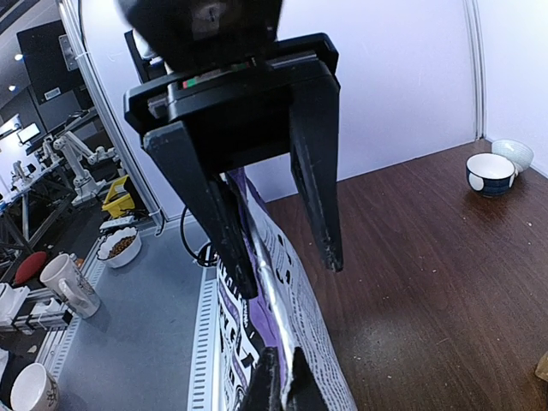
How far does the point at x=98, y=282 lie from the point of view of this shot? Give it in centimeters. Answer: 64.9 cm
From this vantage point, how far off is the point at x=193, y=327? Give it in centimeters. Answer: 46.4 cm
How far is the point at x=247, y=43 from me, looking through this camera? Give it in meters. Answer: 0.114 m
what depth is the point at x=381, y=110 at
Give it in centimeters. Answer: 69.7 cm
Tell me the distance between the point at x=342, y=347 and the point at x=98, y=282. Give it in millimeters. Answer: 634 mm
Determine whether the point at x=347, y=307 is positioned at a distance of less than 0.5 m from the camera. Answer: yes
